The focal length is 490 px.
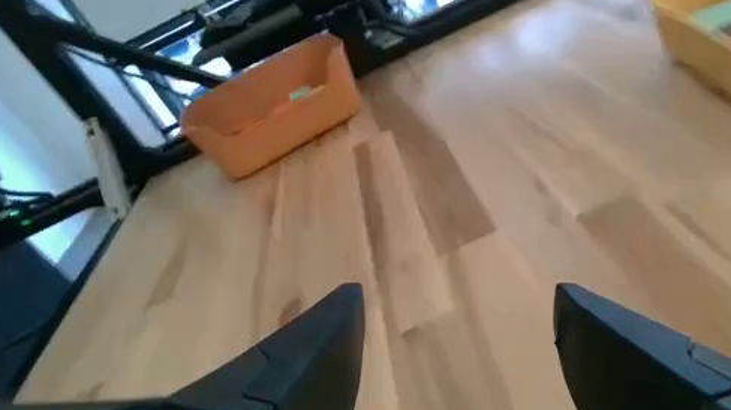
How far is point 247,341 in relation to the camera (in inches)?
13.30

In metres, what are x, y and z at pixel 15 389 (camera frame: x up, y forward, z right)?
(-0.153, 0.428, -0.287)

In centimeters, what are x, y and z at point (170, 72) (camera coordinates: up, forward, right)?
(17.8, 69.1, -26.0)

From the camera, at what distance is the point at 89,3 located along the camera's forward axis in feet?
10.523

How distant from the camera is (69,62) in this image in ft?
2.221

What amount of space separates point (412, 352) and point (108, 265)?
421 mm

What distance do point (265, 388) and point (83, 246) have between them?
2.263ft

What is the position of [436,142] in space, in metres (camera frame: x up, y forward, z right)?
(0.057, 0.446, 0.067)

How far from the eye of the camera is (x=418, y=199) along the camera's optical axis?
38.5 centimetres

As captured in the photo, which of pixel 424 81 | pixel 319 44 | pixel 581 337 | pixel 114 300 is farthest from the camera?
pixel 319 44

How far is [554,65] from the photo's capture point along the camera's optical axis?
470 mm

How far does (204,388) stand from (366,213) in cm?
34.0

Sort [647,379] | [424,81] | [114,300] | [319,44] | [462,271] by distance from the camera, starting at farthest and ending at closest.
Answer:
[319,44] > [424,81] > [114,300] > [462,271] > [647,379]

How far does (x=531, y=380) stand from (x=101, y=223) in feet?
2.131

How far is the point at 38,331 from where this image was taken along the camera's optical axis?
0.497 metres

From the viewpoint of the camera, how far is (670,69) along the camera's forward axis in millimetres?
369

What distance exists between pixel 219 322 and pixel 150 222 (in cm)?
28.7

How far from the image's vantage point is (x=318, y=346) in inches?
2.98

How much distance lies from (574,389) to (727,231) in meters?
0.203

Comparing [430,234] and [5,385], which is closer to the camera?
[430,234]

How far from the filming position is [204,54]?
3.646 ft

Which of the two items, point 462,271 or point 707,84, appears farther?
point 707,84

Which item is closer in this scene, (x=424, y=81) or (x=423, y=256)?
(x=423, y=256)
